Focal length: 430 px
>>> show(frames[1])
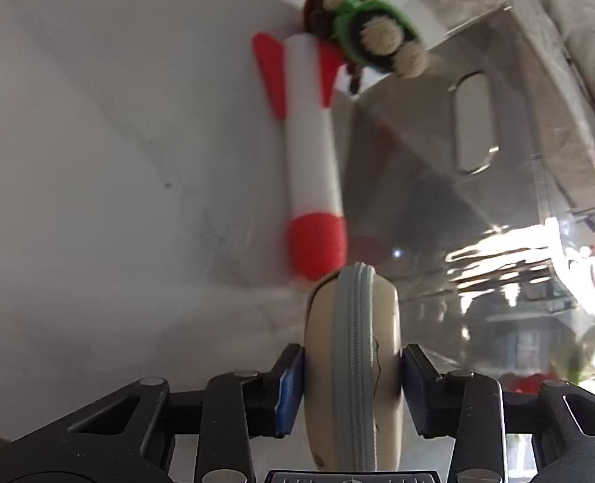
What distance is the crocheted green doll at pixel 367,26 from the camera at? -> 0.248 metres
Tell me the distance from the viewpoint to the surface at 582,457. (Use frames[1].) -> 0.056 metres
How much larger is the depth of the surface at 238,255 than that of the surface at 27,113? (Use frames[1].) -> 0.069 metres
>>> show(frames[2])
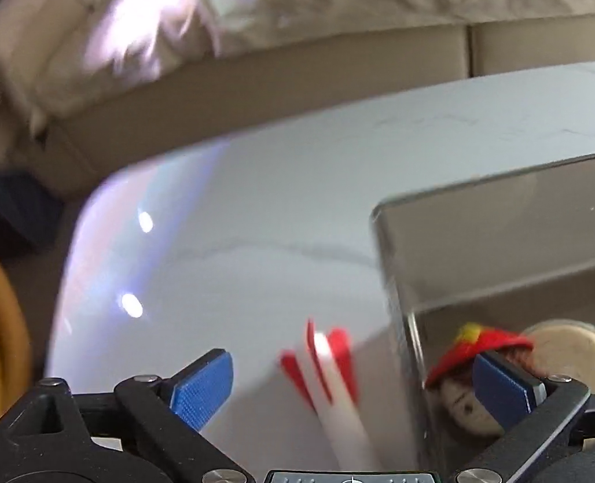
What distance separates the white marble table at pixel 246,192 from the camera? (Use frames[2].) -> 0.458 metres
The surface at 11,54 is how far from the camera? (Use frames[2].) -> 0.861 metres
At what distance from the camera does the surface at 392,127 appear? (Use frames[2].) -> 0.446 metres
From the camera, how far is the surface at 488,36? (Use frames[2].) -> 0.837 metres
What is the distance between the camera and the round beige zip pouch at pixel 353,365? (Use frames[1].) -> 0.120 metres
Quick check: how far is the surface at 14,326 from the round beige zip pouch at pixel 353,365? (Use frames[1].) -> 0.143 metres
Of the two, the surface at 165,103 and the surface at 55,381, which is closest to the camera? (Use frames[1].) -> The surface at 55,381
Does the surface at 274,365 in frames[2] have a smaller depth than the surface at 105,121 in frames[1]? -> No
